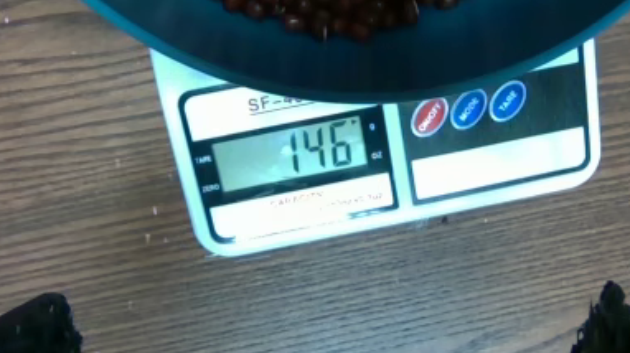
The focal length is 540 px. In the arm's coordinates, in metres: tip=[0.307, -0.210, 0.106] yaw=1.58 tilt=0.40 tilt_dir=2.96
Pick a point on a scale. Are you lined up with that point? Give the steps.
Scale: pixel (302, 170)
Going straight down, the gripper lands at: (315, 211)
Offset right in the image: about -0.005 m
Offset up in the image: about 0.015 m
Image right, in the arm's axes = (cos(yaw), sin(yaw)) = (cos(1.58), sin(1.58)) = (-0.009, 1.000)
Image up, in the arm's axes = (-sin(yaw), cos(yaw)) = (-1.000, -0.009)
Move = offset right * image right + offset up * image up = -0.005 * (-0.009, 1.000) + 0.015 * (-1.000, -0.009) = (-0.015, -0.005) m
Goal = tip + move = (0.307, -0.210) + (-0.015, -0.005) = (0.292, -0.215) m
Distance to move = sqrt((-0.015)^2 + (-0.005)^2) = 0.016 m
Lined up (within 0.02 m)? 0.016 < 0.02, so yes
